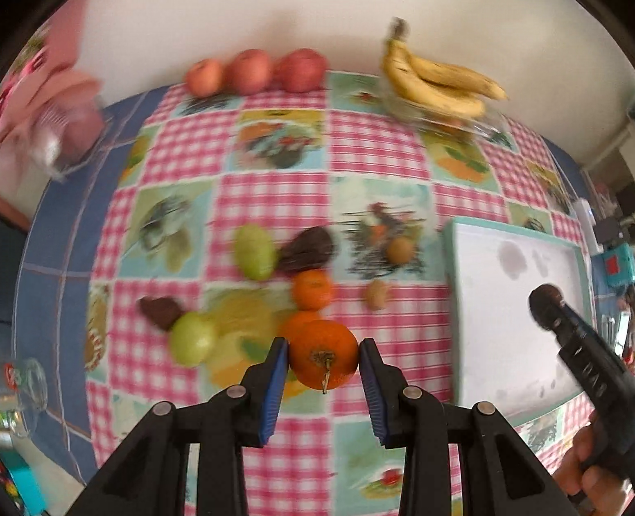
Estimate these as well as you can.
Can you measure the spot at [183, 261] to the spot at [164, 388], in m? Just the number.
=> 0.132
Can you measure the spot at [369, 346] to the spot at [251, 402], in m? Just the number.
=> 0.055
Can you measure the spot at [294, 356] to the spot at [239, 284], in m? Just the number.
=> 0.140
